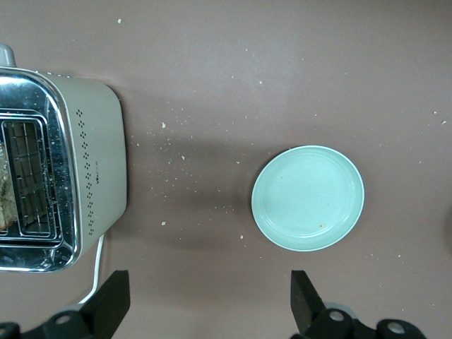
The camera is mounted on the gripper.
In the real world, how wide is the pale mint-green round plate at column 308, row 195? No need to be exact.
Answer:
It measures about 20 centimetres.
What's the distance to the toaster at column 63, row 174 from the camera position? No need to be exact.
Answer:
31 centimetres from the camera.
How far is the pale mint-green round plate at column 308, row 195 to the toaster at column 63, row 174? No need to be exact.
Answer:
39 centimetres or so.
